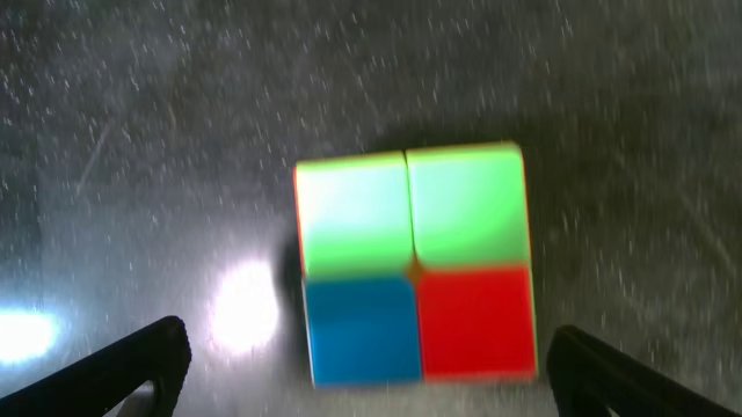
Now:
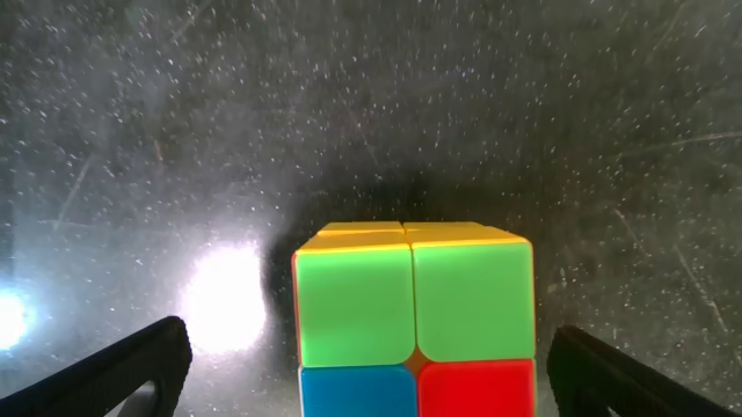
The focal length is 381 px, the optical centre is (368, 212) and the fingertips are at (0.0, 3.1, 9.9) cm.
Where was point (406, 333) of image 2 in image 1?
[403, 238]
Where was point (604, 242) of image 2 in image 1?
[605, 185]
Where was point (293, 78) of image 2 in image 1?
[297, 39]
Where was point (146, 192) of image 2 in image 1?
[161, 154]
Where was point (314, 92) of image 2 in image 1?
[317, 51]
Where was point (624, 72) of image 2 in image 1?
[616, 17]
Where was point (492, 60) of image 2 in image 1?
[485, 14]
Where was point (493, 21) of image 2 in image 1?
out of view
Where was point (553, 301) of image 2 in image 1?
[556, 248]
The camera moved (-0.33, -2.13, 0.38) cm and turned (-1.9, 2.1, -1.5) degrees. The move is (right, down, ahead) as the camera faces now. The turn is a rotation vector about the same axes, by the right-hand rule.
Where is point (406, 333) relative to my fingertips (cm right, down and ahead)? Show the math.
In image 1: (403, 238)
Lens distortion: small
With the camera's turn undone = (403, 238) rotated by (1.9, -2.1, 1.5) degrees = (388, 226)
Parallax in y = 226 - 333 = -107 px
Pixels from centre = 226 - 212 = 14 px
Depth = (focal length * move down - pixels from centre * move ahead) / parallax = (381 * (-2.13) - 14 * 0.38) / (-107) = (-811.53 - 5.32) / (-107) = -816.85 / (-107) = 7.6 cm
Right of the camera = (x - centre x) * depth / focal length = (406 - 368) * 7.6 / 381 = 0.8 cm
Down from the camera = (y - centre y) * depth / focal length = (333 - 212) * 7.6 / 381 = 2.4 cm
Offset = (right, down, depth) - fingertips = (0.8, 2.4, 7.6) - (0.0, 3.1, 9.9) = (0.8, -0.7, -2.3) cm
Between the fingers? maybe
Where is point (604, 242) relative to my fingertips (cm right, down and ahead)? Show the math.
In image 1: (605, 185)
Lens distortion: small
With the camera's turn undone = (605, 185) rotated by (1.9, -2.1, 1.5) degrees = (587, 179)
Parallax in y = 179 - 242 = -63 px
Pixels from centre = 179 - 212 = -33 px
Depth = (focal length * move down - pixels from centre * move ahead) / parallax = (381 * (-2.13) - (-33) * 0.38) / (-63) = (-811.53 - (-12.54)) / (-63) = -798.99 / (-63) = 12.7 cm
Right of the camera = (x - centre x) * depth / focal length = (604 - 368) * 12.7 / 381 = 7.9 cm
Down from the camera = (y - centre y) * depth / focal length = (242 - 212) * 12.7 / 381 = 1.0 cm
Offset = (right, down, depth) - fingertips = (7.9, 1.0, 12.7) - (0.0, 3.1, 9.9) = (7.9, -2.1, 2.8) cm
Between the fingers? no
